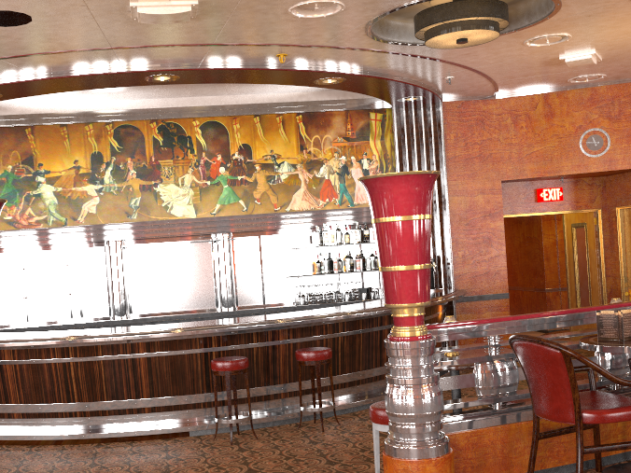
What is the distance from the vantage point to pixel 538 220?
46.9 feet

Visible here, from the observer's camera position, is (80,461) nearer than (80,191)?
Yes

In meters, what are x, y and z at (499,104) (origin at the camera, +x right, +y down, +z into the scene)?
(2.48, -1.77, 11.41)

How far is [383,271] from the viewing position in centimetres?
389

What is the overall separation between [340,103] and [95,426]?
217 inches

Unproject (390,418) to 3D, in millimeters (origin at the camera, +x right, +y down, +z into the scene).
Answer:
(352, 855, 3883)

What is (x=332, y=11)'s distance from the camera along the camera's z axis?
6.79 metres

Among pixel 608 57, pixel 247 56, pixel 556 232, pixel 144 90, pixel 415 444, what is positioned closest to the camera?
pixel 415 444

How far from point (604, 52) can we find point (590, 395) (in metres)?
5.88

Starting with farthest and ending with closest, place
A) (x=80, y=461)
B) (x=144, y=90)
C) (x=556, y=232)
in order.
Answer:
(x=556, y=232)
(x=144, y=90)
(x=80, y=461)

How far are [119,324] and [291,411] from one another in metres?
3.22

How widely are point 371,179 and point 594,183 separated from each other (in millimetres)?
9138

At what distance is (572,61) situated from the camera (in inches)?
364

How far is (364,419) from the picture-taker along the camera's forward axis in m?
8.12

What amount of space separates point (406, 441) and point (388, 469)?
0.17 meters

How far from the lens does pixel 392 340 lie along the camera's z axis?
153 inches

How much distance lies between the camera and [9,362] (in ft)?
26.1

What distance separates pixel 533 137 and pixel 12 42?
23.0 feet

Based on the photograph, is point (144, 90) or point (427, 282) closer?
point (427, 282)

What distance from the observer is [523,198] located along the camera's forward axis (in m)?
11.9

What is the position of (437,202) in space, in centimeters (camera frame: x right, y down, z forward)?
(163, -45, 1123)

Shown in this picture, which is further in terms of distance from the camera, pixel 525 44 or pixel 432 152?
pixel 432 152

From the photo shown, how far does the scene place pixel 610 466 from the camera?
15.0ft
